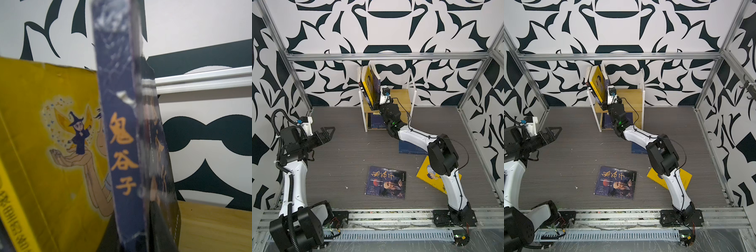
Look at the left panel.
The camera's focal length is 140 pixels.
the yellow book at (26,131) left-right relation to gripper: left
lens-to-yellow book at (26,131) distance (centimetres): 8
